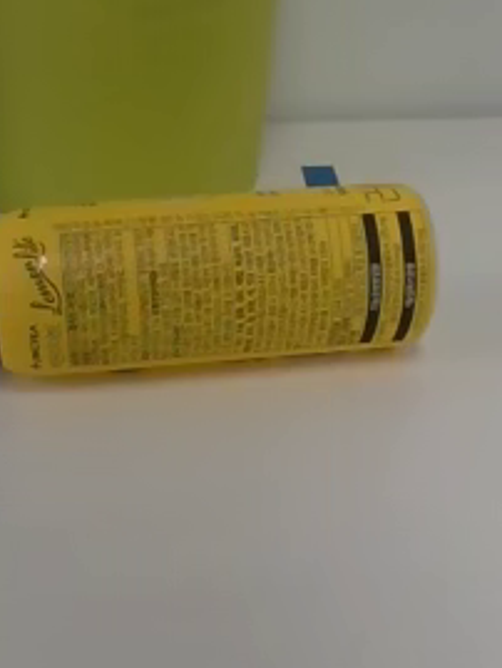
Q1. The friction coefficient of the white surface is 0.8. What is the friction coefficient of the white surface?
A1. The friction coefficient of the white surface is 0.8.

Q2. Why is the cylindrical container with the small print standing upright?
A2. It isn't standing upright; it is lying on its side.

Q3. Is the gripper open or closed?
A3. The gripper can't be seen in this photo, so there's no telling whether it is open or closed.

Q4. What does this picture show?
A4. A yellow cylindrical container covered in small print lies on its side on a white surface, with a large green object and a small blue item behind it.

Q5. is pixel [376, 75] nearer to camera compared to pixel [182, 413]
Answer yes or no.
A5. No

